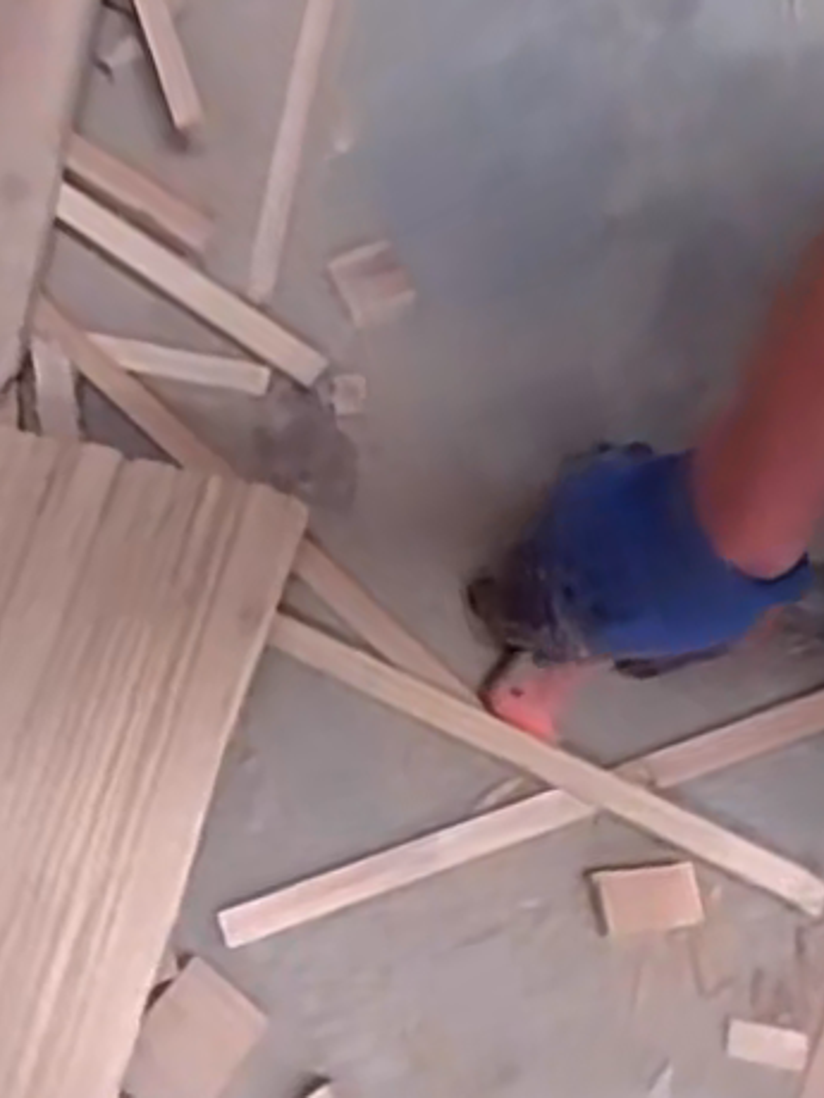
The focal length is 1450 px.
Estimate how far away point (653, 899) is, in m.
0.638
